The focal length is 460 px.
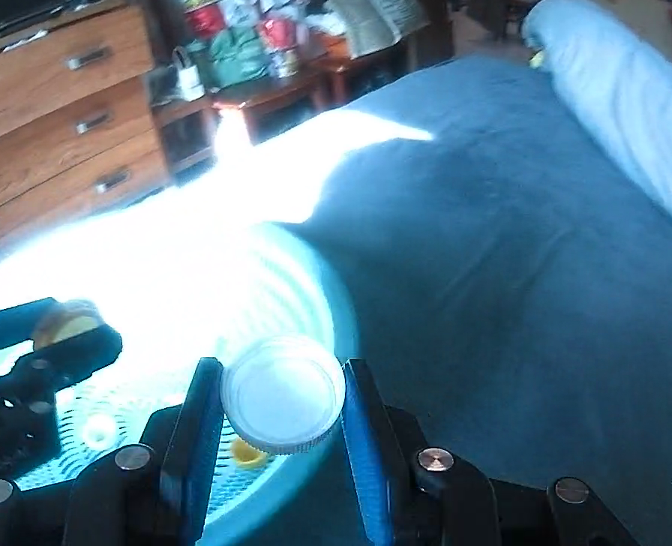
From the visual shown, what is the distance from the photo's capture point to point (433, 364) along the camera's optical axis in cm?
40.1

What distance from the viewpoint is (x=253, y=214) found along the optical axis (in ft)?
2.00

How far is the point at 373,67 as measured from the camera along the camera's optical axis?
5.679 feet

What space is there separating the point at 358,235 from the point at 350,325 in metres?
0.28

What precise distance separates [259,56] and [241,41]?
0.08 m

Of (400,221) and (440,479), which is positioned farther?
(400,221)

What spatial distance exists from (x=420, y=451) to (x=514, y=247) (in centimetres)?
48.7

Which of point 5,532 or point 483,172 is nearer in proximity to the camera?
point 5,532

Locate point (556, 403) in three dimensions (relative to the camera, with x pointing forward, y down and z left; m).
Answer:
(0.357, 0.112, -0.192)

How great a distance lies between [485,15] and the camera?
3340mm

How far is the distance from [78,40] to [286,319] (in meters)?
0.88

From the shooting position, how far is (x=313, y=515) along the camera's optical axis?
0.966ft

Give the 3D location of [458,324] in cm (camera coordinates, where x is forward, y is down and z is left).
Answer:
(43.8, 5.0, -12.0)

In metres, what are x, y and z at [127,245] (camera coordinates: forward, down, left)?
(0.411, -0.025, 0.199)

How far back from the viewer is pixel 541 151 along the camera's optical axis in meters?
0.72

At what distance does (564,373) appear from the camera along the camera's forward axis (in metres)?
0.38

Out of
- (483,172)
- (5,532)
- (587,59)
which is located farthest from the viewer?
(587,59)

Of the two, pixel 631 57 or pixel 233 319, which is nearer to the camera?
pixel 233 319

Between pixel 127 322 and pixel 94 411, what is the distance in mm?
97

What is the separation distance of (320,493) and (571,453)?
20.1 centimetres

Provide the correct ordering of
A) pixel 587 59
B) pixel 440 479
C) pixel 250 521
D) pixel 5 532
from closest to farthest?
1. pixel 5 532
2. pixel 440 479
3. pixel 250 521
4. pixel 587 59

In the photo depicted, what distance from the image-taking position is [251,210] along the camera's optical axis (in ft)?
2.02

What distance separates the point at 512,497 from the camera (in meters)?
0.07
